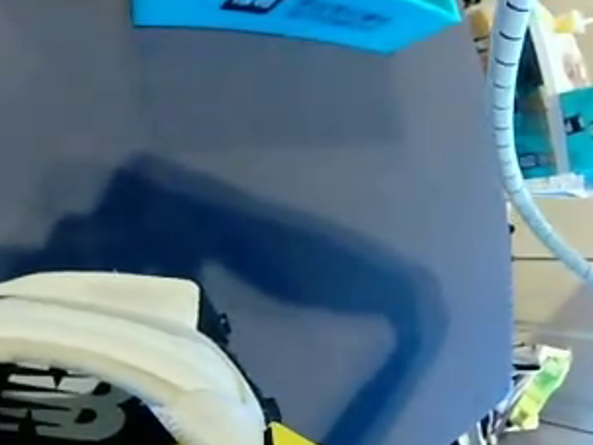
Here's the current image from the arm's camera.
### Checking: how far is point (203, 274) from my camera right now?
39.7 cm.

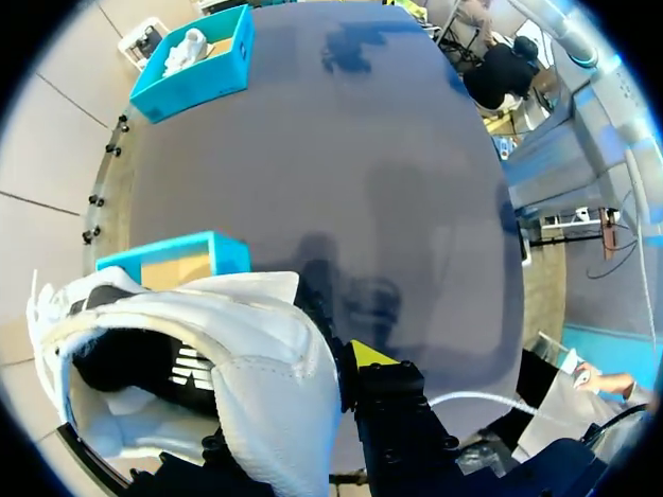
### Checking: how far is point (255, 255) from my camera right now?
40.0 cm.

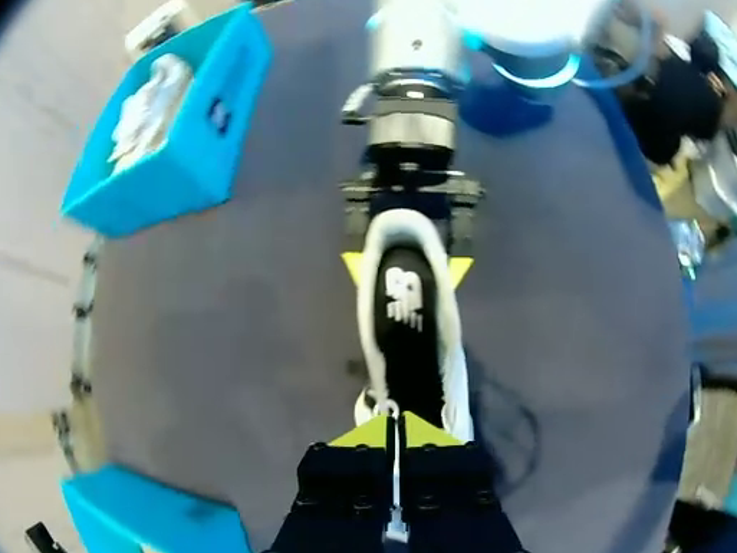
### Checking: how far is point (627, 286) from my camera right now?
27.7 cm.

